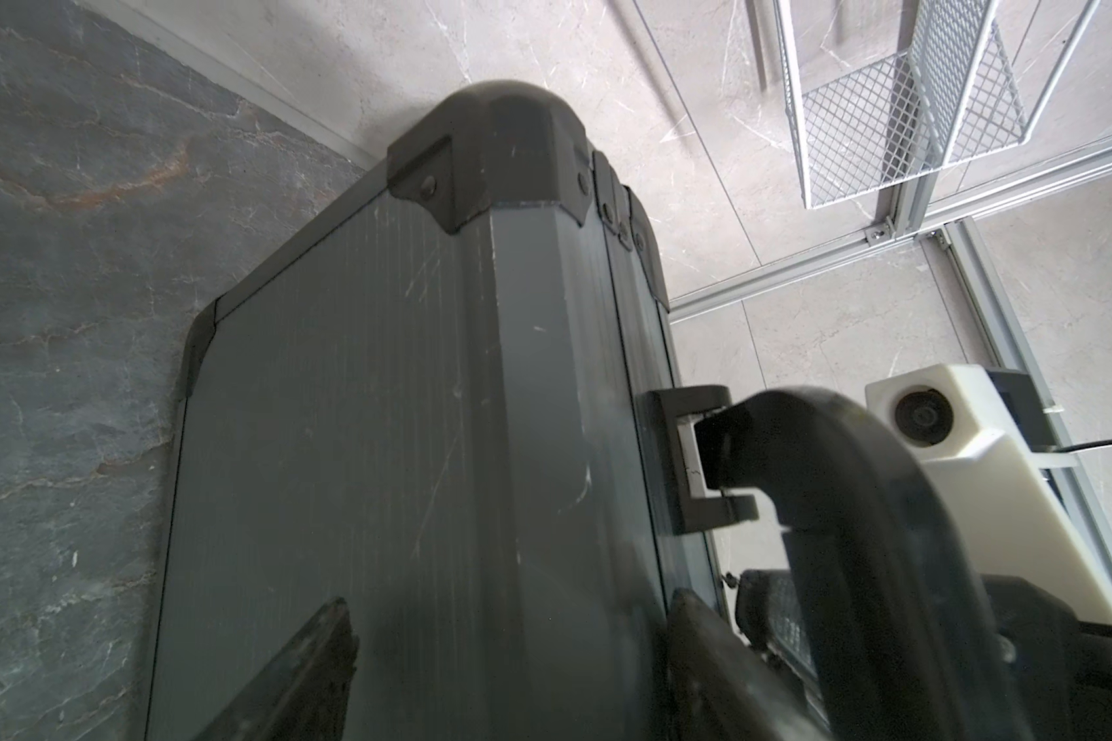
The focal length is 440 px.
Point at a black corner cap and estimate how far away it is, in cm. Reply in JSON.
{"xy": [498, 145], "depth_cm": 10.9}
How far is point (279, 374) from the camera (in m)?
0.155
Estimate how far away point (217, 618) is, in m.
0.153
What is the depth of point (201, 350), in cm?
20.2
